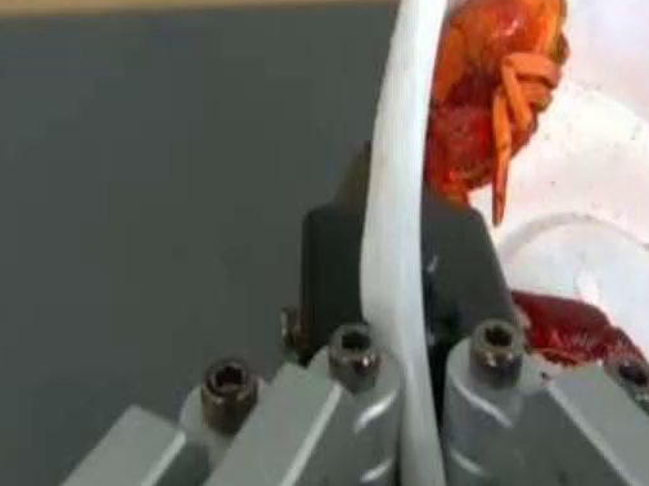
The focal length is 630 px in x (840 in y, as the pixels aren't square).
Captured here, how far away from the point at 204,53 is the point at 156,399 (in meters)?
0.188

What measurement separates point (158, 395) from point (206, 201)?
0.095 meters

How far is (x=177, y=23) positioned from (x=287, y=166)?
11.0 centimetres

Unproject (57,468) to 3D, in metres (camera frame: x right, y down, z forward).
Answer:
(-0.122, 0.077, 0.287)

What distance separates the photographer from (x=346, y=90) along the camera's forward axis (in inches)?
17.56

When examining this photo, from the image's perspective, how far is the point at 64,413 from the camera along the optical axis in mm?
298

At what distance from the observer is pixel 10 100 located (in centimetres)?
35.9

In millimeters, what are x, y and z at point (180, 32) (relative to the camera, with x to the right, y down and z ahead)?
(-98, -108, 421)

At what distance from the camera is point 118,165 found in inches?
14.30

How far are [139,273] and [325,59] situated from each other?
19.0 centimetres

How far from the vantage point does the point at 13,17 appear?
38.4cm

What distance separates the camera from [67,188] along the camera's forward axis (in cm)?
34.6

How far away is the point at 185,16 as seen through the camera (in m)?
0.429

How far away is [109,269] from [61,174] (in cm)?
5.3

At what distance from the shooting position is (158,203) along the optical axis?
1.183ft

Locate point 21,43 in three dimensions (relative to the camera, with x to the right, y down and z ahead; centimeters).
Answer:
(-18.7, -9.3, 37.7)

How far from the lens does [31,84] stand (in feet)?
1.206
